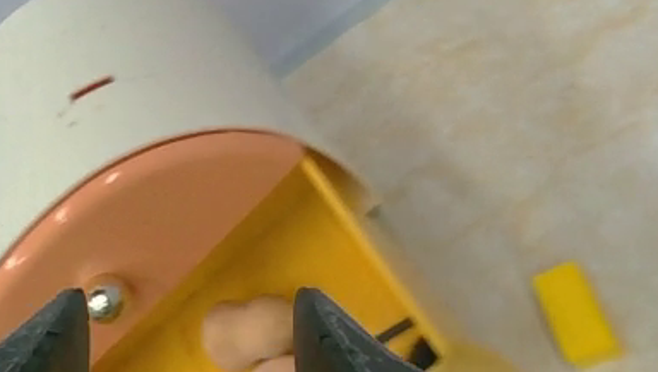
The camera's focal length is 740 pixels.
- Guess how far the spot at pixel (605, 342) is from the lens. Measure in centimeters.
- Looks like 40 cm.
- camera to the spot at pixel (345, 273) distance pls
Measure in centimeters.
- Approximately 40 cm.
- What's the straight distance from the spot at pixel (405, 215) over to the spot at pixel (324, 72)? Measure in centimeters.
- 15 cm or so.
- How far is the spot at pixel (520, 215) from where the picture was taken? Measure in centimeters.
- Depth: 48 cm.
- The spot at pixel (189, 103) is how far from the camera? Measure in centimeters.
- That's 34 cm.
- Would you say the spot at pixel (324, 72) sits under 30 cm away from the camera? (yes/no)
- No
